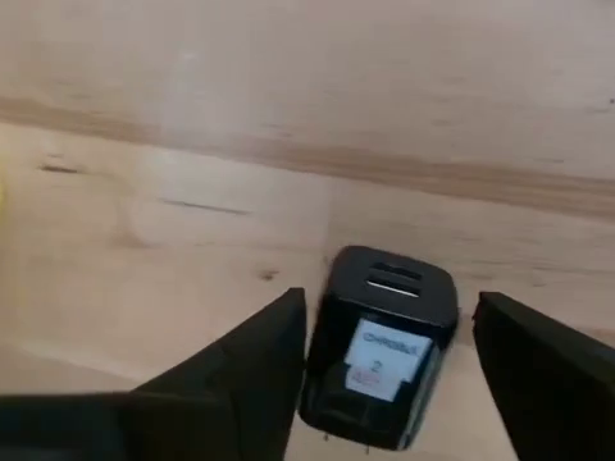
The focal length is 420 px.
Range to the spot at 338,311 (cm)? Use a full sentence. The range from the camera to the spot at 338,311 is 9.5 centimetres.
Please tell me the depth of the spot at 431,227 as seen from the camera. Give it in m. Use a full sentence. The depth of the spot at 431,227 is 0.116 metres.
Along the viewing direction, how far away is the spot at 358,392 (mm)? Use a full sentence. The distance from the camera to the spot at 358,392 is 99 millimetres.
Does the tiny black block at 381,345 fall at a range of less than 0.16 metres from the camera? Yes.
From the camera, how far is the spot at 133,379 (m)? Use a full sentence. The distance between the lens and the spot at 133,379 is 0.169 metres.
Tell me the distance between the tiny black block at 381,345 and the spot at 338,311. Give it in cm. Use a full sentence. The distance from the tiny black block at 381,345 to the spot at 338,311 is 1.3 centimetres.
